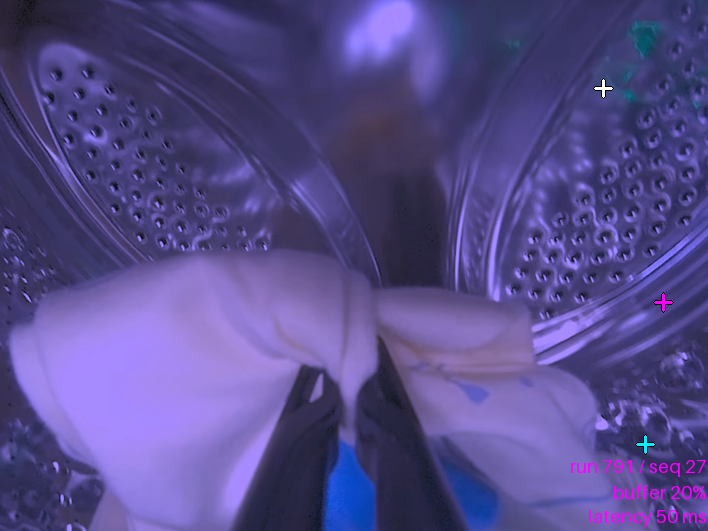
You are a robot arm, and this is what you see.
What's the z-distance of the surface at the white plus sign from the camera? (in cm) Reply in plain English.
It's 24.7 cm away.
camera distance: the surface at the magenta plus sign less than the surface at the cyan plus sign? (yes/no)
No
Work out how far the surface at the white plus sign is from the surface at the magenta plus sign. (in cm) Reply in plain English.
That's roughly 14.4 cm.
